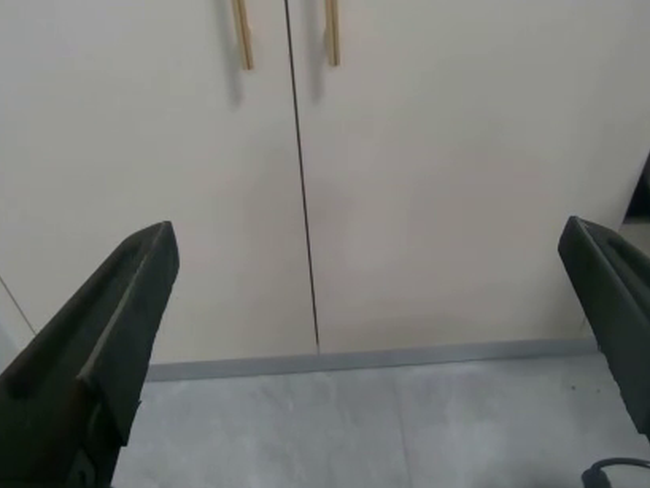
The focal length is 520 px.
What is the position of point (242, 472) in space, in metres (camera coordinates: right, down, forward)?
(-0.126, 0.347, 0.773)

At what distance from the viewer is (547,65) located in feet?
1.780

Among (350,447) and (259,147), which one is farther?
(350,447)

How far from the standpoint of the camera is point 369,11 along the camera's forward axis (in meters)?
0.504

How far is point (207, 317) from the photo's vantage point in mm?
745

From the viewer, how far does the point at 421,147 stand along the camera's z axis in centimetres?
59.5

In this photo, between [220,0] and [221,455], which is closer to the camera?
[220,0]

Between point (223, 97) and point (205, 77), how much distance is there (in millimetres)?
27

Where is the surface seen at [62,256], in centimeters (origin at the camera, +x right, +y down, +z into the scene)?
(-33.4, 1.7, 66.2)

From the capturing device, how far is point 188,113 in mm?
558

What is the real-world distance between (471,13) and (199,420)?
709mm

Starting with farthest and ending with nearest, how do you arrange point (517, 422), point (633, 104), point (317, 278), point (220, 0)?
1. point (517, 422)
2. point (317, 278)
3. point (633, 104)
4. point (220, 0)

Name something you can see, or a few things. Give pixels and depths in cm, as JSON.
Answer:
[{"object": "cabinet doors", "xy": [464, 158], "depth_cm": 60.6}]

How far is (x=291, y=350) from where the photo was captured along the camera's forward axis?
2.628ft

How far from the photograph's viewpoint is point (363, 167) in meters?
0.609

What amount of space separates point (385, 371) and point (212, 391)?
303mm

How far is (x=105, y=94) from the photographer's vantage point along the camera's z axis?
0.540m

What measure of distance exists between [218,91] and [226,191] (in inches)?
4.80
